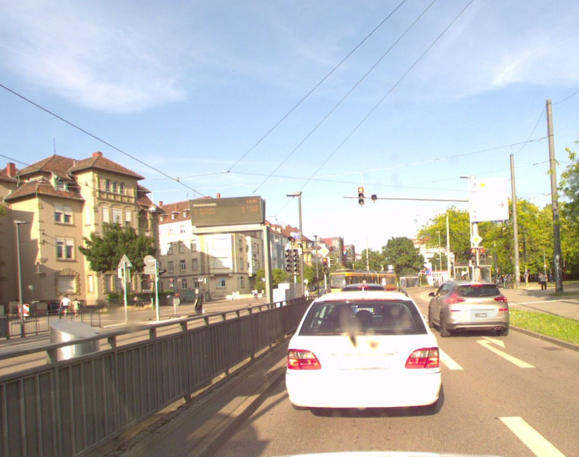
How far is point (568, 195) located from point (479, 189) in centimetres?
644

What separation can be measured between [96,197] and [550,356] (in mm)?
53334

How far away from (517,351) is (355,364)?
624 cm

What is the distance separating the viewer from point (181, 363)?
16.9ft

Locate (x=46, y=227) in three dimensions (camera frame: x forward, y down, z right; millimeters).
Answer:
(51376, 345, -24781)

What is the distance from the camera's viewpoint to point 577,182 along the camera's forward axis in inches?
889

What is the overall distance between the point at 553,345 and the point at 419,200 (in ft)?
38.3

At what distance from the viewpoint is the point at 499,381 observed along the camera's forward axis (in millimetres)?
6067

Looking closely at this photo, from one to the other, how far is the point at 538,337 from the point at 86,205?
5234cm

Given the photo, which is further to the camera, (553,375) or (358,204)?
(358,204)

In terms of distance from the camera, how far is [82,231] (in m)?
54.2

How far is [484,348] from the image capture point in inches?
369

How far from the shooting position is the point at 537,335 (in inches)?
423

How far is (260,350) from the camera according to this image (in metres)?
8.66

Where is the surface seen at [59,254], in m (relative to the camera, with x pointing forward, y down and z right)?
(56.78, 3.52, -26.22)

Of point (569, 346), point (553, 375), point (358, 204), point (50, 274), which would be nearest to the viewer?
point (553, 375)

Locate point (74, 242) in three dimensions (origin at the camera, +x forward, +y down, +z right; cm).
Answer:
(5361, 193, -2315)

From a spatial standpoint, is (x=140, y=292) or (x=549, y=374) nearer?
(x=549, y=374)

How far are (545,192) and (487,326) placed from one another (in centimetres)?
2167

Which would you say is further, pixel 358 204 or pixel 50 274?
pixel 50 274

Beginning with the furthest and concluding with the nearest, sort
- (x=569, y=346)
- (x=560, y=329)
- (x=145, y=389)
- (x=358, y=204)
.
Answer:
(x=358, y=204) → (x=560, y=329) → (x=569, y=346) → (x=145, y=389)

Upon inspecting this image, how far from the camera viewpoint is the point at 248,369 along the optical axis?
280 inches

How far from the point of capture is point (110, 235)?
45.7m
